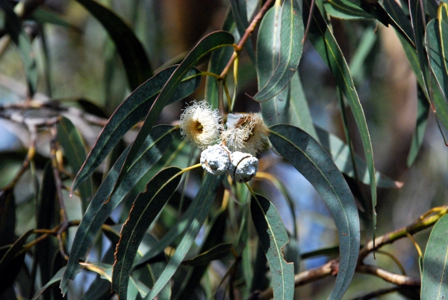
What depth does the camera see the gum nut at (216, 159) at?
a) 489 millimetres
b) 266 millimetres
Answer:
a
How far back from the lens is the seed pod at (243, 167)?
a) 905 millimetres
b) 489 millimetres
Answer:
b
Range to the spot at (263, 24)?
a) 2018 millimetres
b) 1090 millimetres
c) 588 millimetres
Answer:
c
